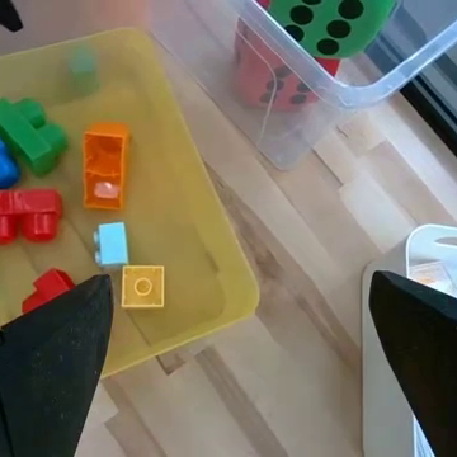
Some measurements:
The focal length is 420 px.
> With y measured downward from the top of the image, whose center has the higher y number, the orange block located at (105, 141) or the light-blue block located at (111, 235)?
The light-blue block
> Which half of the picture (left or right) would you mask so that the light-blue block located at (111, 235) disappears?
Left
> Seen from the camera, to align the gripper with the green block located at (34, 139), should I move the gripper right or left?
Left
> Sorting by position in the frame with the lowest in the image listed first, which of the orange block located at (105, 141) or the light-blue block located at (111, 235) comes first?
The light-blue block
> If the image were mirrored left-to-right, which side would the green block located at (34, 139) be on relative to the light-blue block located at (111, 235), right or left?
Right
